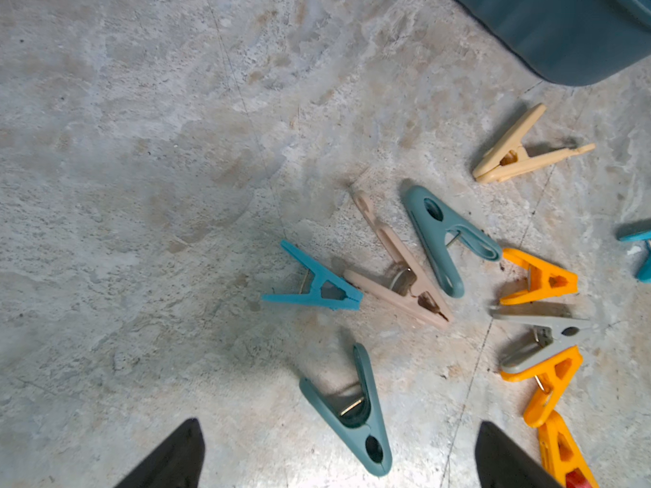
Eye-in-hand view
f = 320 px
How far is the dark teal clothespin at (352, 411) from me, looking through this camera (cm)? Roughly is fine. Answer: 16cm.
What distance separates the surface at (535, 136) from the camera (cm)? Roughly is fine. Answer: 19cm.
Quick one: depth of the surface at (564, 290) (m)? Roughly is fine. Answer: 0.18m.
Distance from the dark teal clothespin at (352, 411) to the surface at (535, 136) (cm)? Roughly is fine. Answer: 18cm.
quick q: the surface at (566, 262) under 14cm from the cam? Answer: Nope.
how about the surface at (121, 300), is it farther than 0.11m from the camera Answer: Yep.
